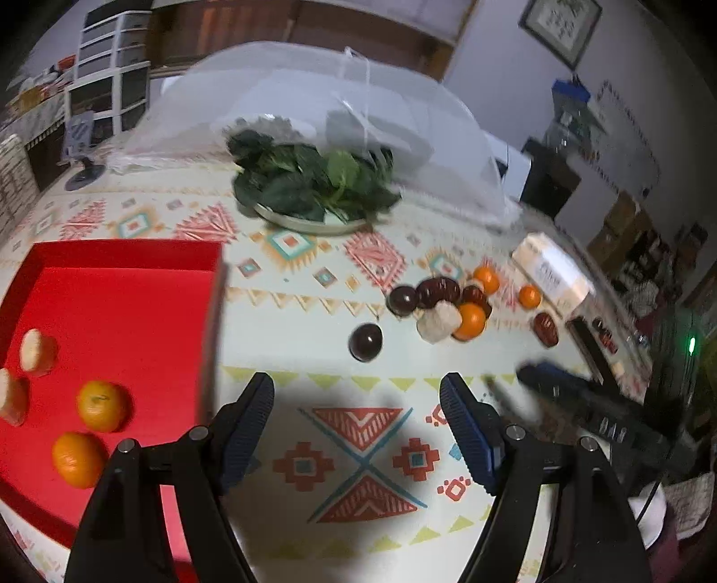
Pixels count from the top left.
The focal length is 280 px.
Tell me the distance from the viewpoint to the dark round fruit located at (367, 339). (in cm)
20 cm.
Depth of the red tray located at (130, 312) from the viewer in cm?
16 cm.
For the dark round fruit located at (367, 339), is its width over 5.5 cm?
No.
